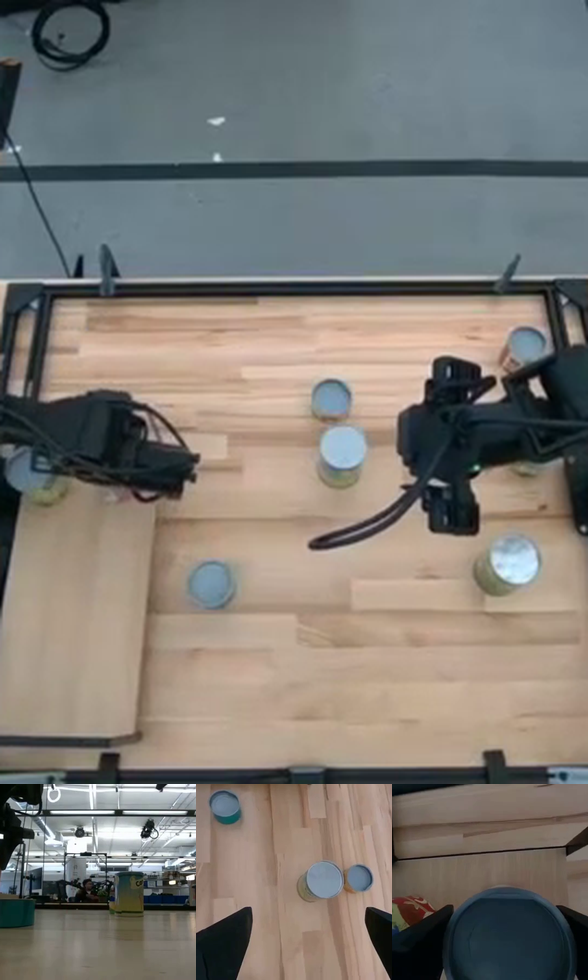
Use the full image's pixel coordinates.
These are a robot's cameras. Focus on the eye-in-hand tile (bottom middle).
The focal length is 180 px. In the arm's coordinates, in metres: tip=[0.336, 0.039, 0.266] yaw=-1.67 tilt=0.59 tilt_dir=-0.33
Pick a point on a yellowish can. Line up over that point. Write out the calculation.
Yellowish can: pixel (320, 882)
Where the gripper would land: (279, 919)
Gap right in the picture ≈ 0.064 m
Gap up in the picture ≈ 0.065 m
Picture right, in the arm's axes = (cos(yaw), sin(yaw)) = (cos(-1.67), sin(-1.67)) = (-0.099, -0.995)
Picture up, in the arm's axes = (-sin(yaw), cos(yaw)) = (0.995, -0.099)
Move = gap right * picture right + gap up * picture up = 0.064 * (-0.099, -0.995) + 0.065 * (0.995, -0.099) = (0.058, -0.070) m
New position = tip + move = (0.336, 0.039) + (0.058, -0.070) = (0.394, -0.031) m
Length of the move = sqrt(0.058^2 + (-0.070)^2) = 0.091 m
Lined up already (within 0.02 m)? 0.091 >= 0.02, so no
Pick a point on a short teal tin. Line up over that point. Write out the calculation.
Short teal tin: pixel (225, 806)
Where the gripper would land: (279, 919)
Gap right in the picture ≈ -0.124 m
Gap up in the picture ≈ 0.238 m
Picture right, in the arm's axes = (cos(yaw), sin(yaw)) = (cos(-1.67), sin(-1.67)) = (-0.099, -0.995)
Picture up, in the arm's axes = (-sin(yaw), cos(yaw)) = (0.995, -0.099)
Move = gap right * picture right + gap up * picture up = -0.124 * (-0.099, -0.995) + 0.238 * (0.995, -0.099) = (0.249, 0.100) m
New position = tip + move = (0.336, 0.039) + (0.249, 0.100) = (0.585, 0.139) m
Length of the move = sqrt(0.249^2 + 0.100^2) = 0.268 m
Lined up already (within 0.02 m)? 0.268 >= 0.02, so no
